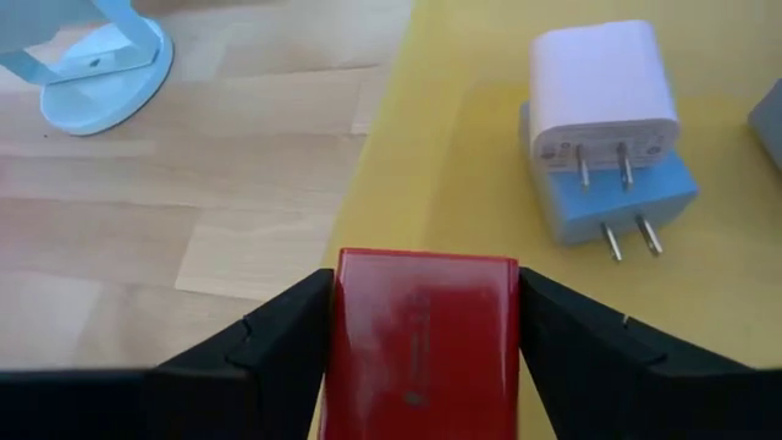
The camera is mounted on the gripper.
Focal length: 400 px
[request] Give the two-axis move, ignoring depth, that centers the gripper on the white plug at pixel (604, 121). Roughly is fine.
[reply] Right: 2 inches, up: 2 inches.
[request] Q: fingertip offset to the red plug block at pixel (422, 373) in gripper frame? Roughly is fine.
[reply] Left: 0 inches, down: 0 inches, back: 1 inch.
[request] Is the gripper going to be short of the blue plug at pixel (601, 213) even after moving 0.7 inches in the direction it points? True or false?
[reply] True.
[request] would 0.5 inches of forward travel leave the gripper short of the white plug at pixel (604, 121)
True or false?
[reply] True.
[request] Test item: indicate whether the blue plug at pixel (601, 213) is located left or right of the gripper.
[reply] Right.
